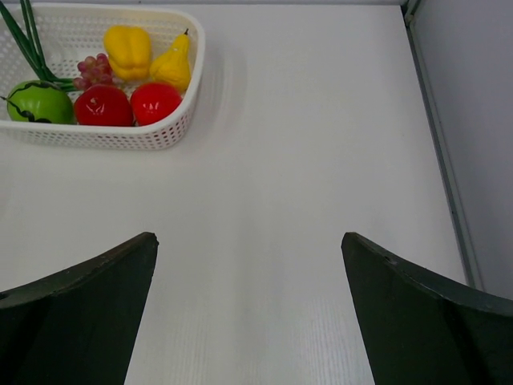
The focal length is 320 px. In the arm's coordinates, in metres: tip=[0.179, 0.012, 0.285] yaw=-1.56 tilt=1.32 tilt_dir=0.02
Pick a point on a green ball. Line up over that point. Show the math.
Green ball: pixel (36, 100)
Where the gripper would land: (254, 305)
Offset right in the image ≈ -0.306 m
Offset up in the image ≈ 0.259 m
Image right, in the arm's axes = (cos(yaw), sin(yaw)) = (cos(-1.56), sin(-1.56)) = (0.011, -1.000)
Image up, in the arm's axes = (-sin(yaw), cos(yaw)) = (1.000, 0.011)
Move = offset right × image right + offset up × image up = -0.306 × (0.011, -1.000) + 0.259 × (1.000, 0.011) = (0.256, 0.309) m
New position = tip + move = (0.179, 0.012) + (0.256, 0.309) = (0.435, 0.321) m
Distance to move = √(0.256² + 0.309²) = 0.401 m
Lined up to begin with (within 0.02 m)? 0.401 ≥ 0.02, so no
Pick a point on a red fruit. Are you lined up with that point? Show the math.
Red fruit: pixel (104, 104)
Where the gripper would land: (254, 305)
Offset right in the image ≈ -0.205 m
Offset up in the image ≈ 0.247 m
Image right, in the arm's axes = (cos(yaw), sin(yaw)) = (cos(-1.56), sin(-1.56)) = (0.011, -1.000)
Image up, in the arm's axes = (-sin(yaw), cos(yaw)) = (1.000, 0.011)
Move = offset right × image right + offset up × image up = -0.205 × (0.011, -1.000) + 0.247 × (1.000, 0.011) = (0.245, 0.208) m
New position = tip + move = (0.179, 0.012) + (0.245, 0.208) = (0.424, 0.220) m
Distance to move = √(0.245² + 0.208²) = 0.321 m
Lined up (within 0.02 m)? 0.321 ≥ 0.02, so no
